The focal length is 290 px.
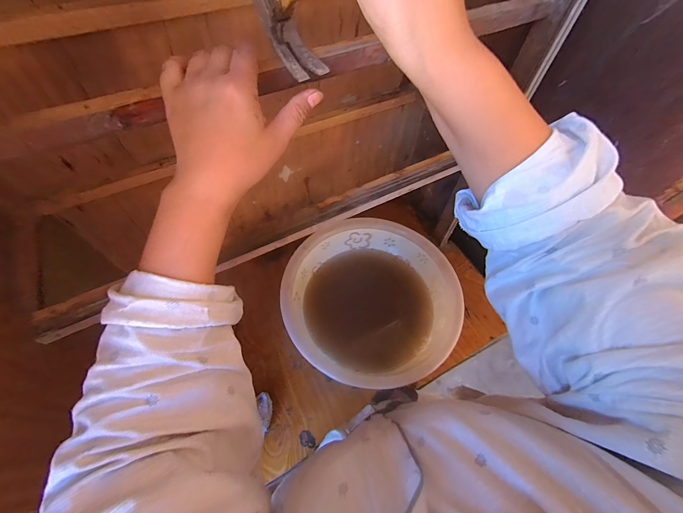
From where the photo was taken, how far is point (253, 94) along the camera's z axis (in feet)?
0.760

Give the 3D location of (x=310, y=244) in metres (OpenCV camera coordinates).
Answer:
(-0.070, -0.028, 0.665)

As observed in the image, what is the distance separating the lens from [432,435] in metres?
0.243

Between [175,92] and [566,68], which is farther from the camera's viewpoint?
[566,68]

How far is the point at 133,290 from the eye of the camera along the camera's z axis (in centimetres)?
21.4

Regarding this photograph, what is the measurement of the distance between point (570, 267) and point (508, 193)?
0.083 metres

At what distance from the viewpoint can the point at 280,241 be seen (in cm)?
45.2

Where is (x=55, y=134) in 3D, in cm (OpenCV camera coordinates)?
(-22.3, -9.5, 22.9)

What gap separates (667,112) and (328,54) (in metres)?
0.487

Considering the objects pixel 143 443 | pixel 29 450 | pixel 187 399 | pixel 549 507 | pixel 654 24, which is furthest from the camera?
pixel 654 24

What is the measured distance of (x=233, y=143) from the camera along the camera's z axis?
22.7 cm

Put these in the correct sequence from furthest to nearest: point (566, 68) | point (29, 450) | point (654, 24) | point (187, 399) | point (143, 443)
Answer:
point (566, 68), point (654, 24), point (29, 450), point (187, 399), point (143, 443)

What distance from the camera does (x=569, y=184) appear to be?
20.9 centimetres

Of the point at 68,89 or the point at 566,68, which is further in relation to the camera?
the point at 566,68

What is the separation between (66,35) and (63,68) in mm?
45

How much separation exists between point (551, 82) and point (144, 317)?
0.699 meters

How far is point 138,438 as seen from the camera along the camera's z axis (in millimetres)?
205

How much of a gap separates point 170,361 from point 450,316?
54.4 centimetres

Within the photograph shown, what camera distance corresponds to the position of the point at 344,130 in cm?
69.1

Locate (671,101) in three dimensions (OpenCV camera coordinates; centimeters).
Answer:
(45.5, -21.3, 40.5)

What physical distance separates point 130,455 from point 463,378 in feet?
5.551

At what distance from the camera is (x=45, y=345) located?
355mm

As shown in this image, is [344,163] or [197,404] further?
[344,163]
